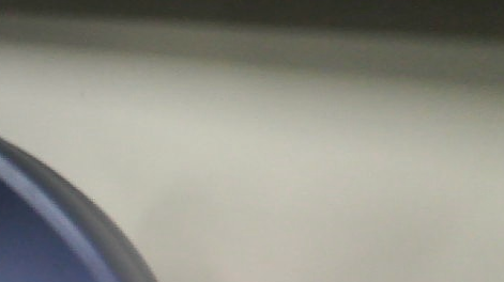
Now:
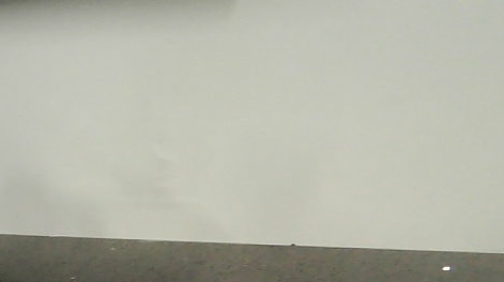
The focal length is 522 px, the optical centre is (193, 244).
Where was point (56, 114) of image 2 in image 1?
[288, 252]
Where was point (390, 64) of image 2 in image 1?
out of view
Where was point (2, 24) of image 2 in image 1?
[251, 101]
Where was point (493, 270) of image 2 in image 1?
out of view
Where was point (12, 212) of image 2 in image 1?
out of view
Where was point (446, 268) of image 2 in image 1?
out of view
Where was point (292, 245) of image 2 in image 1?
out of view
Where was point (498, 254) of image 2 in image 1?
out of view
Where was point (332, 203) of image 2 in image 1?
out of view
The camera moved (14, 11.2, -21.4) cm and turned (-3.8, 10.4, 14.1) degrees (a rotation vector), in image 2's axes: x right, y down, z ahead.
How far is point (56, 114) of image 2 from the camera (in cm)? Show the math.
Match in image 1: (288, 252)
Lens distortion: small
Corrected for the turn = (288, 252) rotated by (3.8, -10.4, -14.1) degrees = (188, 206)
Shift in x = 188 - 56 = 132 px
Pixels from centre = 188 - 193 = -5 px
Depth = (focal length · move right - pixels from centre · move ahead) / shift = (522 · 14 - (-5) · (-21.4)) / 132 = (7308 - 107) / 132 = 7201 / 132 = 54.6 cm
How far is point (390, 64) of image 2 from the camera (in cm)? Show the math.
Match in image 1: out of view, so can't triangulate
Estimated depth ≈ 44.8 cm
